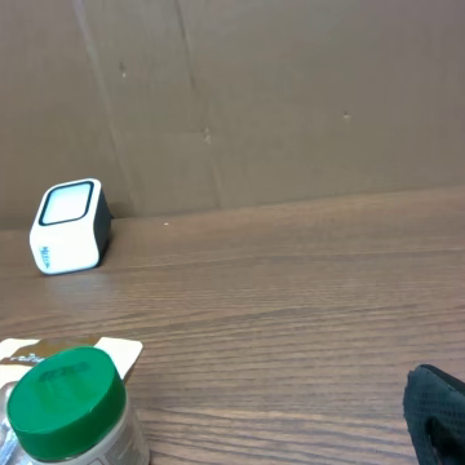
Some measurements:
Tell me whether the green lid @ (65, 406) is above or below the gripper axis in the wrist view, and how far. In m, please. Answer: 0.100 m down
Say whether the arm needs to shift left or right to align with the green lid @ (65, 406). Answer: left
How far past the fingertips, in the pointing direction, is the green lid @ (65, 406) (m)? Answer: 0.086 m
